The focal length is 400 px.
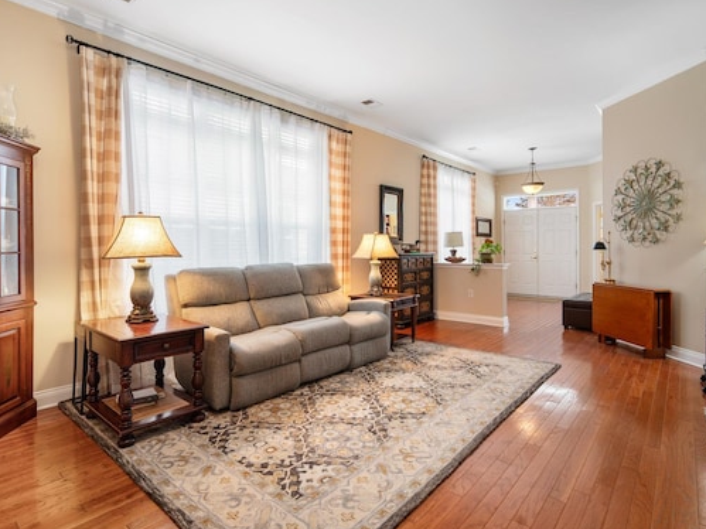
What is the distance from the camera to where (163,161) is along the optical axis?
3.32 metres

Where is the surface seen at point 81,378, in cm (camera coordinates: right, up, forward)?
(-209, -87, 298)

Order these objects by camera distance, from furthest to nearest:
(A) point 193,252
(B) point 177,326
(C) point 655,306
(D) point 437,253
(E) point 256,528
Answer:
(D) point 437,253 → (C) point 655,306 → (A) point 193,252 → (B) point 177,326 → (E) point 256,528

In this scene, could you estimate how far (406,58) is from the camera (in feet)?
12.4

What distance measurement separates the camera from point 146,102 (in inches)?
127

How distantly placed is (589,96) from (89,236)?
544 cm

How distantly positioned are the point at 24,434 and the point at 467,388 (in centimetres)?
305

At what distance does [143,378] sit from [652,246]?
5.20m

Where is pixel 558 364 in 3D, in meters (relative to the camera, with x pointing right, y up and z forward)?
(1.98, -0.97, 3.96)

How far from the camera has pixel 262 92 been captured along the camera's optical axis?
4.17 meters

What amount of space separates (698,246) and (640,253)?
58 cm

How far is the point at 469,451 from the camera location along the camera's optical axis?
2.26 meters

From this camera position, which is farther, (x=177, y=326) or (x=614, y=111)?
(x=614, y=111)

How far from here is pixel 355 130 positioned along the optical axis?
17.8 feet

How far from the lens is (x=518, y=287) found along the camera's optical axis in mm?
9192

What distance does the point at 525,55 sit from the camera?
376cm

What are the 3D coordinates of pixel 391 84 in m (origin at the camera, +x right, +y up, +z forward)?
(0.41, 1.98, 4.37)

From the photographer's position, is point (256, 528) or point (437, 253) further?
point (437, 253)

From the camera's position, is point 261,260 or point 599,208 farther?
point 599,208

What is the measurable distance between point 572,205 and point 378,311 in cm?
627

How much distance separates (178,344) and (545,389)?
2.83m

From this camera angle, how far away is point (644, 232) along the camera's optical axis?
4471mm

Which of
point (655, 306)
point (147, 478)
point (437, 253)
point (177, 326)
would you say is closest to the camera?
point (147, 478)
